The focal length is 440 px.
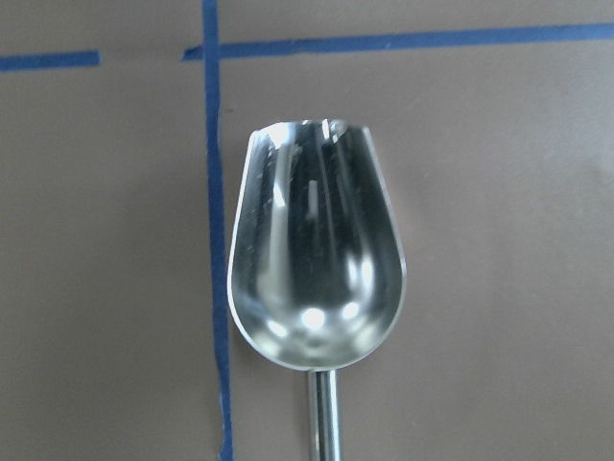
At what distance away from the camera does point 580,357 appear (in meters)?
0.289

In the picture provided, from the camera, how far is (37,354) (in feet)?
0.957

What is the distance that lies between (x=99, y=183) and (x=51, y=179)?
3.2 centimetres

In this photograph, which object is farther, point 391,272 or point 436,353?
point 436,353

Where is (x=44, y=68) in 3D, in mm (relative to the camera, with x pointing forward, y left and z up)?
(290, 173, 105)

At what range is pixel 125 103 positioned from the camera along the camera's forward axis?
11.40 inches

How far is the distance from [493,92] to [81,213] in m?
0.280

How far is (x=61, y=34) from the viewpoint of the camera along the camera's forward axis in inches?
11.39

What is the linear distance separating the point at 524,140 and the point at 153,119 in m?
0.242

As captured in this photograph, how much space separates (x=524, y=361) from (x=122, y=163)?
11.51 inches

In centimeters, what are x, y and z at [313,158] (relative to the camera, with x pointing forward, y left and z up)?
(26.8, -0.3, 4.2)

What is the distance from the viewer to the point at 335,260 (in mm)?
263

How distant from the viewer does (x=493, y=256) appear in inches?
11.36

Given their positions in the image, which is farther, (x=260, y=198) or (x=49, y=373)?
(x=49, y=373)

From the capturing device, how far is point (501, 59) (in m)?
0.287

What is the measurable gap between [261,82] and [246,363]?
0.184 m

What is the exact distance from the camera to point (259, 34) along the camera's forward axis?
11.35 inches

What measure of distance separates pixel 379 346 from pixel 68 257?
212 millimetres

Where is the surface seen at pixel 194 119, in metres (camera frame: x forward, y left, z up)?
(0.289, 0.074, 0.071)

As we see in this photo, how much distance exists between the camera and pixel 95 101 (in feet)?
0.950
